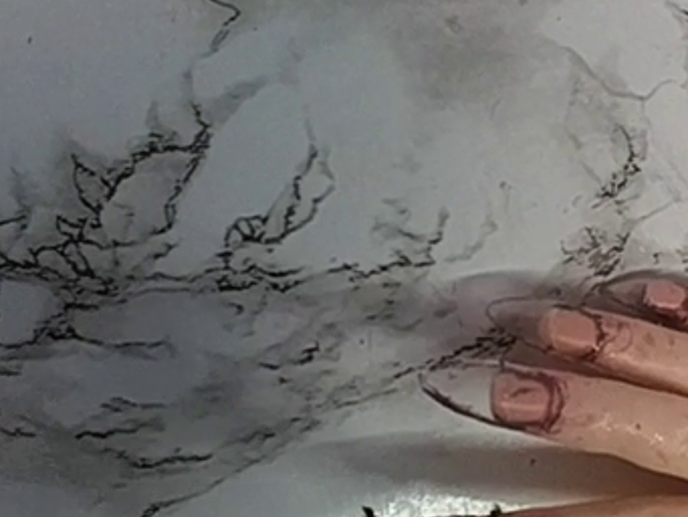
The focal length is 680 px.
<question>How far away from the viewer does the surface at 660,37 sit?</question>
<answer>157 mm</answer>
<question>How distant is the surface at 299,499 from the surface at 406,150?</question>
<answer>81 mm</answer>
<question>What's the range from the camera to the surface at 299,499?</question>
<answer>146 mm</answer>
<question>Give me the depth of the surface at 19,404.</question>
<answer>137 mm</answer>
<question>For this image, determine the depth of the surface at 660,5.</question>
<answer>157 mm</answer>
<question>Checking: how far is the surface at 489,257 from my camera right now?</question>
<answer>151 mm</answer>
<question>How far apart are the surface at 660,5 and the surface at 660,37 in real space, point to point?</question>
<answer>9 mm</answer>
